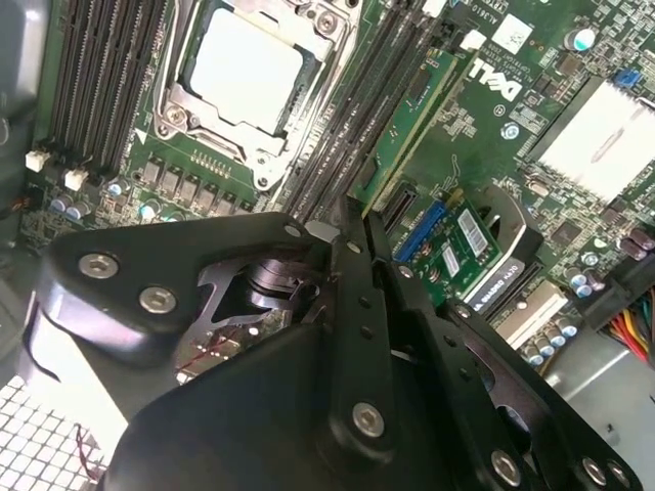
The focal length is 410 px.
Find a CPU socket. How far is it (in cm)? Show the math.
Position in the image: (251, 74)
Opposite edges: (165, 59), (327, 100)
Apparent span = √((327 - 165)² + (100 - 59)²) = 167 px
Real span ≈ 7.7 cm
Distance from the camera = focal length · real span / apparent span = 410 · 7.7 / 167 = 18.9 cm
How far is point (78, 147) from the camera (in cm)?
20.8
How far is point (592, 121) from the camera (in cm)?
17.4
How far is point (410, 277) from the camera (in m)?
0.131
